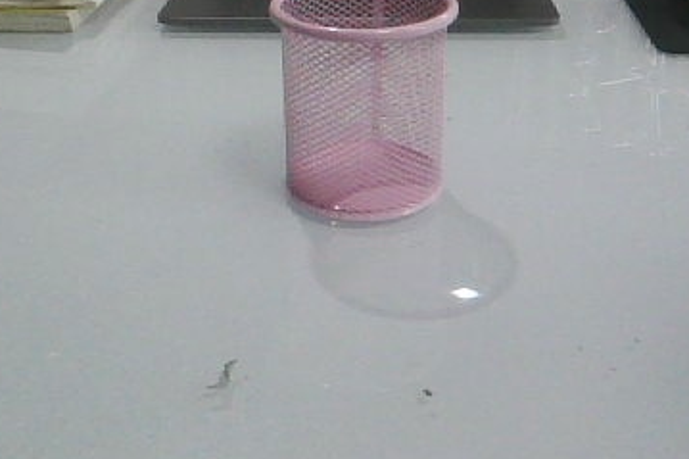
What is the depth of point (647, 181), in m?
0.498
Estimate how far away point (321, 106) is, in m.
0.434
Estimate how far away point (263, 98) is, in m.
0.606
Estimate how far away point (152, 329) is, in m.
0.384
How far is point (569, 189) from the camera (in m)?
0.489
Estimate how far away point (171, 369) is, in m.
0.363
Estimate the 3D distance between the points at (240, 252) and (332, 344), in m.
0.083
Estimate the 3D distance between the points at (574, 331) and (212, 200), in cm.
19.8
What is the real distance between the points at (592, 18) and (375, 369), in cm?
45.8
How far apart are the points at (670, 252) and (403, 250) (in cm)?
12.3
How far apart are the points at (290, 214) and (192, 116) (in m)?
0.140
